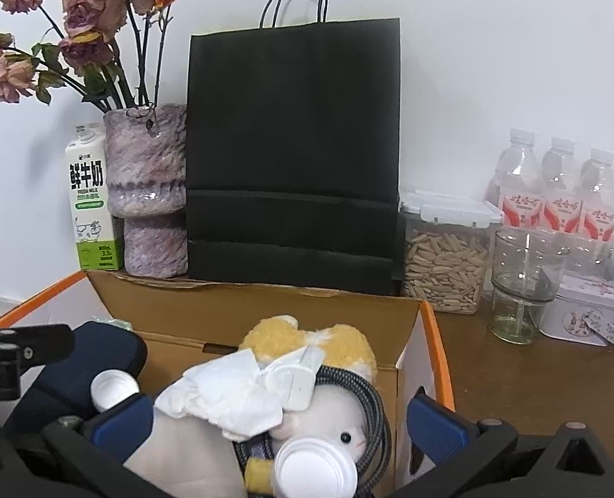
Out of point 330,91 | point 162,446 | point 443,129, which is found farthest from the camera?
point 443,129

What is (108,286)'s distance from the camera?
35.3 centimetres

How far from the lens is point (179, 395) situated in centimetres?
20.1

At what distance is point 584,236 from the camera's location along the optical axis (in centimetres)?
41.4

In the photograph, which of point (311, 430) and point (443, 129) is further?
point (443, 129)

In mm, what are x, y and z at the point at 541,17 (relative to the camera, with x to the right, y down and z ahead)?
(319, -328, 389)

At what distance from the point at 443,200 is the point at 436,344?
26.1 centimetres

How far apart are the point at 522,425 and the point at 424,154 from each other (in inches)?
14.10

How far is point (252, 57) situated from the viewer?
40.7 centimetres

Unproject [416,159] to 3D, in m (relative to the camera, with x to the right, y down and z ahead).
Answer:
(0.146, -0.122, 0.500)

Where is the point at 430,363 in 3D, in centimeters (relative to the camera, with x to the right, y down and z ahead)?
(7.9, 7.0, 23.0)

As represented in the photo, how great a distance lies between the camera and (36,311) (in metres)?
0.278

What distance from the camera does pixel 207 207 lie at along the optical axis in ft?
1.518

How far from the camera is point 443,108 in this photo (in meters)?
0.469

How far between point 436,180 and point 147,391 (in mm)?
428

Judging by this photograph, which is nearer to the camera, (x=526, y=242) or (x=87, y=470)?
(x=87, y=470)

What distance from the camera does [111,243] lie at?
543 millimetres

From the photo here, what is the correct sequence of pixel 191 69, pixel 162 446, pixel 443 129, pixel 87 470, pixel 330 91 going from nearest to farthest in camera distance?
pixel 87 470, pixel 162 446, pixel 330 91, pixel 191 69, pixel 443 129

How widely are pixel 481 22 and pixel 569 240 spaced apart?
30.3cm

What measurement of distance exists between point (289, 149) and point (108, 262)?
33.9cm

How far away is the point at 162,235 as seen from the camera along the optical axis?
0.505 m

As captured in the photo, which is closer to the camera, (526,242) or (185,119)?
(526,242)

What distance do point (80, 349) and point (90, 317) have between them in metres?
0.117
